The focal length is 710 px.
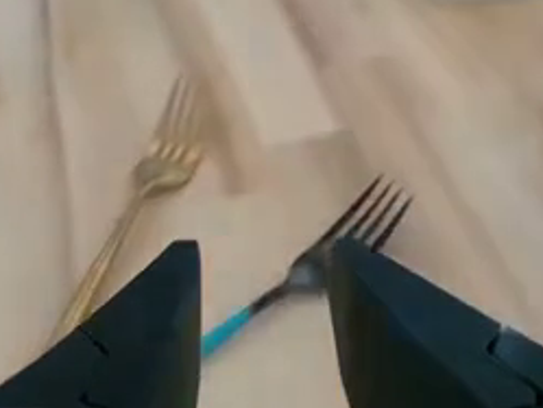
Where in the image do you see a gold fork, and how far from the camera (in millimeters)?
(138, 193), 317 millimeters

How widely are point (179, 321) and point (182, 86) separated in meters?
0.303

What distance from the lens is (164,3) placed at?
0.426m

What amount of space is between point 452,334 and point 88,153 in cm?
28.3

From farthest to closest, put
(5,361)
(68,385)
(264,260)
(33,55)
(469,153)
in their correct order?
1. (33,55)
2. (469,153)
3. (264,260)
4. (5,361)
5. (68,385)

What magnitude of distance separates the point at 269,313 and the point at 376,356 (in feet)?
0.610

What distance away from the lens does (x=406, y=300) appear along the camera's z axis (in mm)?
87

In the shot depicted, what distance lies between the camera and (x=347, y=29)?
1.310 ft

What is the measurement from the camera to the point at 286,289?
28.0cm

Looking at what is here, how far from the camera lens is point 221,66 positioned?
380 mm

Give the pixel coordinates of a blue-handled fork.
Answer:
(317, 267)

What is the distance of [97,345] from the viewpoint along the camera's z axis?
70 millimetres

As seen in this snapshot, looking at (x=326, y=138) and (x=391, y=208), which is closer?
(x=391, y=208)

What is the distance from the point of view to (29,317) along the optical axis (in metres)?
0.275

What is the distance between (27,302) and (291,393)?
0.111 metres

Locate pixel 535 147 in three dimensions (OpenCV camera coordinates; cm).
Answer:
(11.9, -2.6, 33.1)

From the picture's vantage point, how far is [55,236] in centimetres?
30.2

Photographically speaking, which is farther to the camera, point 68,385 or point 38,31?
point 38,31

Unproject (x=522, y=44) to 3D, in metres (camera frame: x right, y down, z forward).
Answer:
(0.133, -0.085, 0.383)
